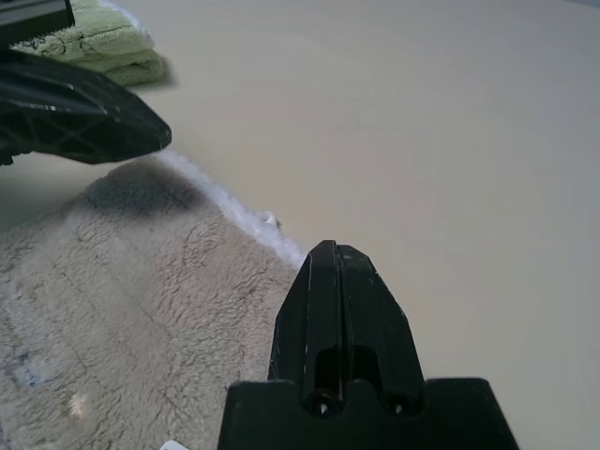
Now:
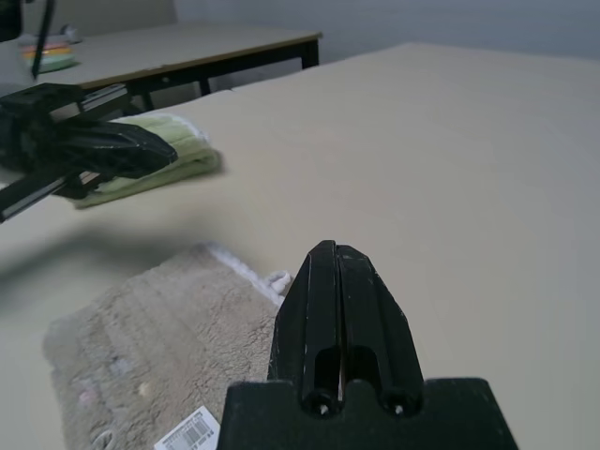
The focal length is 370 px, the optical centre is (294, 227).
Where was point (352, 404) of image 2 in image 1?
on the gripper
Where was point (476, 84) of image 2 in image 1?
[457, 12]
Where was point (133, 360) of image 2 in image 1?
[56, 358]
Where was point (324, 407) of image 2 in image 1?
on the gripper
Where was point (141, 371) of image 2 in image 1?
[69, 375]
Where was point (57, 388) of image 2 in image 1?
out of view
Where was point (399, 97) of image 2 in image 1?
[377, 16]
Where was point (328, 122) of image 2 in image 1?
[299, 35]
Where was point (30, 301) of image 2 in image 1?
out of view
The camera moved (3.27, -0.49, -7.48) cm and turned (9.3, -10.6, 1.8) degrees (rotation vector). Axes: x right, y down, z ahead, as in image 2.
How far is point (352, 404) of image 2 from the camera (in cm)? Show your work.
Match in image 1: it moves with the camera, so can't triangulate
Depth by eye ≈ 6.2 cm
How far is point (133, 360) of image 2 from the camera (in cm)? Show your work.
Match in image 1: (56, 358)
Lens distortion: small
With the camera's turn undone = (56, 358) rotated by (-9.3, 10.6, -1.8) degrees = (135, 420)
Parallax in y = 420 − 360 = 60 px
Pixels from centre = 420 − 227 = 193 px
Depth = (focal length × move down − pixels from centre × move ahead) / parallax = (370 × (-0.49) − 193 × (-7.48)) / 60 = (-181.3 − (-1443.64)) / 60 = 1262.34 / 60 = 21.0 cm
